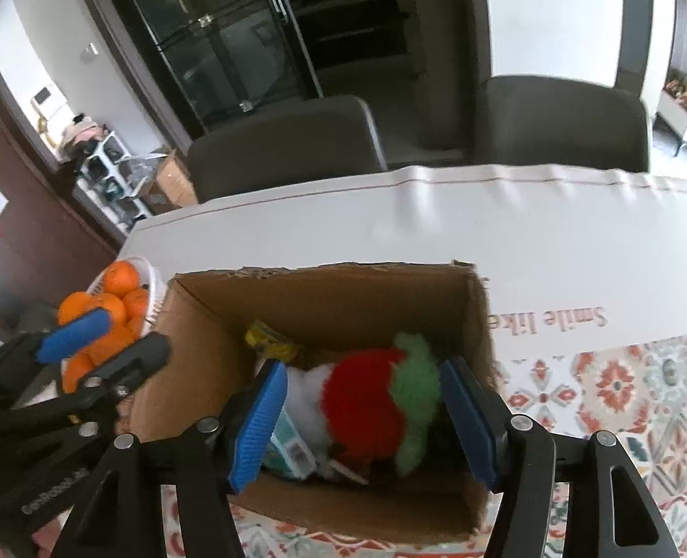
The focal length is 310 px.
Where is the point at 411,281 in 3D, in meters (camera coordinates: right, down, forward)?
(0.041, 0.002, 0.184)

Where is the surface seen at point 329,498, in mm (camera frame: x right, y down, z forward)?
(-12, 149, 172)

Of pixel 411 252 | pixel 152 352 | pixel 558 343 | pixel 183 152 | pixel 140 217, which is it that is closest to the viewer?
pixel 152 352

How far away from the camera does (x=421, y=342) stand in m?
0.189

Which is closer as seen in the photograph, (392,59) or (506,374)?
(506,374)

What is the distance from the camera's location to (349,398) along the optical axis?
0.637 feet

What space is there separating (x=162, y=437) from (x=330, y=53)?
321.7cm

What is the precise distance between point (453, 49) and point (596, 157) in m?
1.018

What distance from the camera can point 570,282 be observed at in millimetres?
284

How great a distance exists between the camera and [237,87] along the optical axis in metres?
1.201

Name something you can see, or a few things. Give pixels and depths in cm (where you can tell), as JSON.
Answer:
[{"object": "dark glass cabinet", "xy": [218, 38]}, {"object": "white sheet", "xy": [508, 237], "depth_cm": 33.9}, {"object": "open cardboard box", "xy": [197, 338], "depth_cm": 25.3}]

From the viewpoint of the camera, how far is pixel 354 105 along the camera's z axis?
0.410 metres

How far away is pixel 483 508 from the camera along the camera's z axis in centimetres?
9.8

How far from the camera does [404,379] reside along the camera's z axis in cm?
17.0

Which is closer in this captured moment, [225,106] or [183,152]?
[225,106]

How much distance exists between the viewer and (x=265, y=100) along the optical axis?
1261 millimetres

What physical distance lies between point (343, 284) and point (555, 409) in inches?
9.27

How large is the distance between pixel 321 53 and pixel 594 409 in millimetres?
3264
